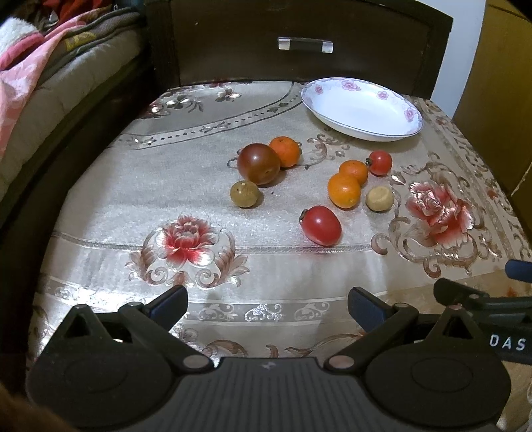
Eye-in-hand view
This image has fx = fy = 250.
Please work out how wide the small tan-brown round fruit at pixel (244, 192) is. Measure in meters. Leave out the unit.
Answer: 0.025
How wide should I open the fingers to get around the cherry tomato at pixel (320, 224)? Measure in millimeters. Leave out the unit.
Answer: 30
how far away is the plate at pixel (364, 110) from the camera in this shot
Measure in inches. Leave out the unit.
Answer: 13.0
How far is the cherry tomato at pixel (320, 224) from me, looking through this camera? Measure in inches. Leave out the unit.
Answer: 7.6
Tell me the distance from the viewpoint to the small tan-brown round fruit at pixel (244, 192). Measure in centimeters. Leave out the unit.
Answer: 21.3
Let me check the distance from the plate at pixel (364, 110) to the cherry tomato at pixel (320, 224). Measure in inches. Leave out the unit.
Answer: 9.9
